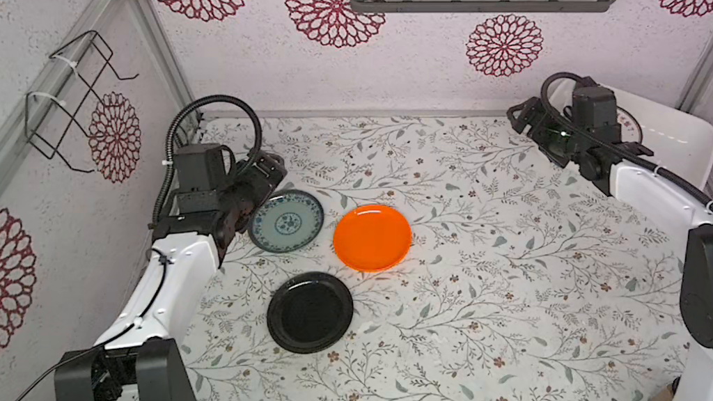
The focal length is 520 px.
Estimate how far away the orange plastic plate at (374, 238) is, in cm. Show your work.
Actual size: about 14.1 cm
Edge pixels: (374, 204), (374, 273)
Size in pixels = 273 - 204 = 69 px
Distance = focal length * actual size / size in pixels = 520 * 14.1 / 69 = 106.3 cm
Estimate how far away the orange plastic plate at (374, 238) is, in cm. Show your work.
Actual size: about 16.0 cm
Edge pixels: (334, 238), (413, 238)
Size in pixels = 413 - 334 = 79 px
Distance = focal length * actual size / size in pixels = 520 * 16.0 / 79 = 105.3 cm
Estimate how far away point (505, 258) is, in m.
0.998
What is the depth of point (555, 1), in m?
0.959
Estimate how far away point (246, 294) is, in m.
0.951
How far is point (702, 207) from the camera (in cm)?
57.4
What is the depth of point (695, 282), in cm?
53.8
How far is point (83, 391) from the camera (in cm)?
42.2
